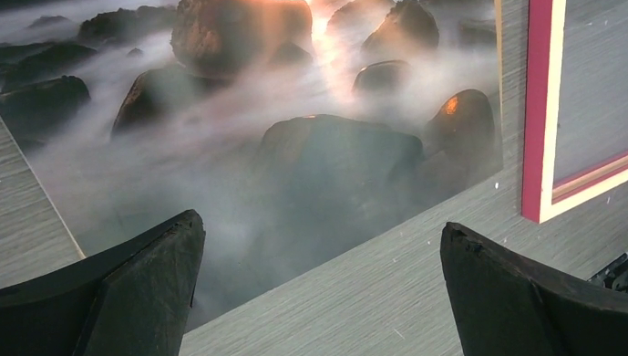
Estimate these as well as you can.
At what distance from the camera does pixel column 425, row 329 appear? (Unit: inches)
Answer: I'd estimate 14 inches.
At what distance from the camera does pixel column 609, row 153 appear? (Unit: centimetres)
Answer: 39 centimetres, roughly.
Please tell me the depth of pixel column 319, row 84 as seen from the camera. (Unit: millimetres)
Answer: It's 238 millimetres away.
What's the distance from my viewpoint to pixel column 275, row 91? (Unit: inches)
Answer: I'd say 9 inches.
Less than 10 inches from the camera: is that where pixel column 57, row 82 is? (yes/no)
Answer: Yes.
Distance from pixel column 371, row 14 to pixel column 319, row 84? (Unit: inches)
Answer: Estimated: 2 inches.
